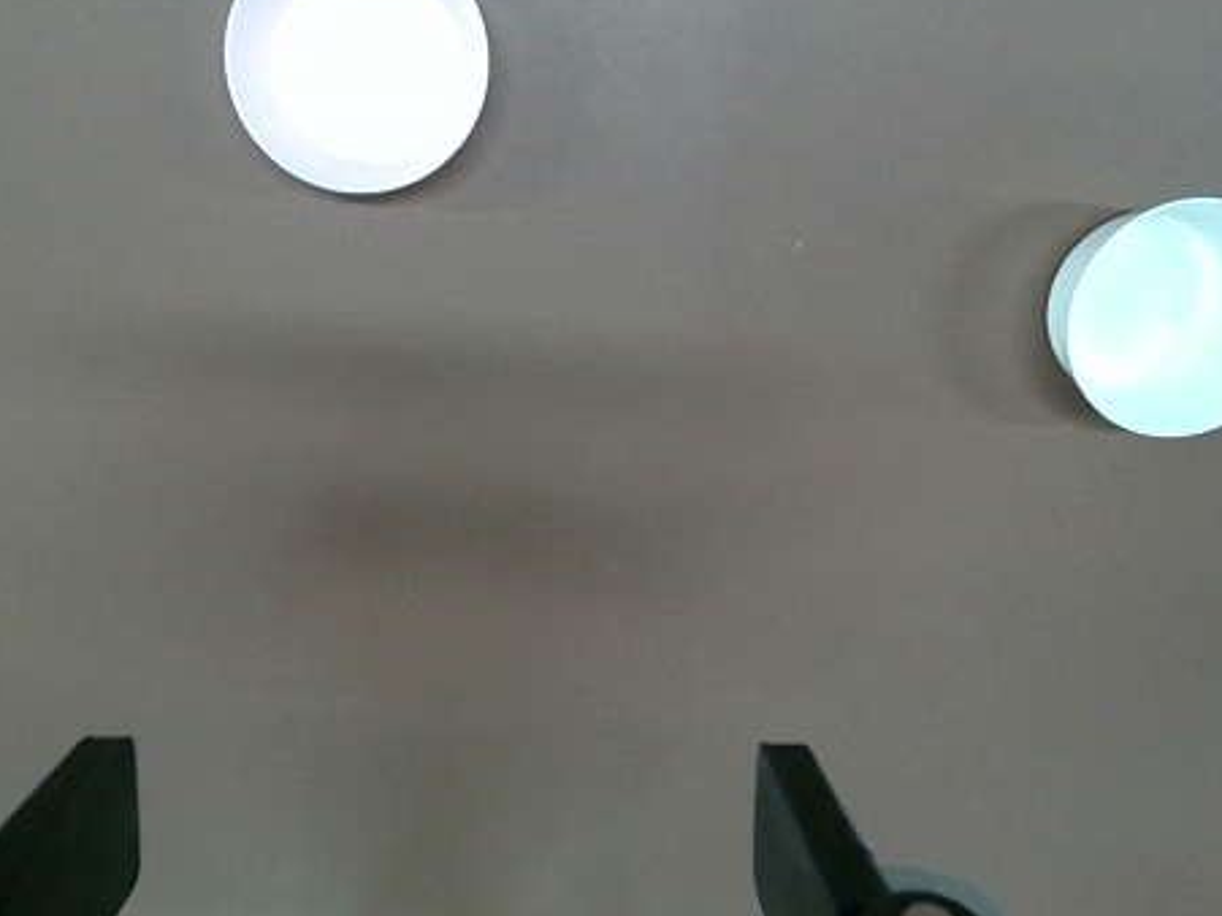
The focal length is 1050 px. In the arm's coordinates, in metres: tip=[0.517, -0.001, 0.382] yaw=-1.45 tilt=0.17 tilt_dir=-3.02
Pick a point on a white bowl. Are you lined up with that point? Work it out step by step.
White bowl: pixel (356, 31)
Where the gripper would land: (495, 294)
Offset right in the image ≈ -0.064 m
Offset up in the image ≈ 0.131 m
Image right, in the arm's axes = (cos(yaw), sin(yaw)) = (cos(-1.45), sin(-1.45)) = (0.121, -0.993)
Image up, in the arm's axes = (-sin(yaw), cos(yaw)) = (0.993, 0.121)
Move = offset right × image right + offset up × image up = -0.064 × (0.121, -0.993) + 0.131 × (0.993, 0.121) = (0.122, 0.079) m
New position = tip + move = (0.517, -0.001) + (0.122, 0.079) = (0.639, 0.078) m
Length of the move = √(0.122² + 0.079²) = 0.145 m
Lined up (within 0.02 m)? 0.145 ≥ 0.02, so no
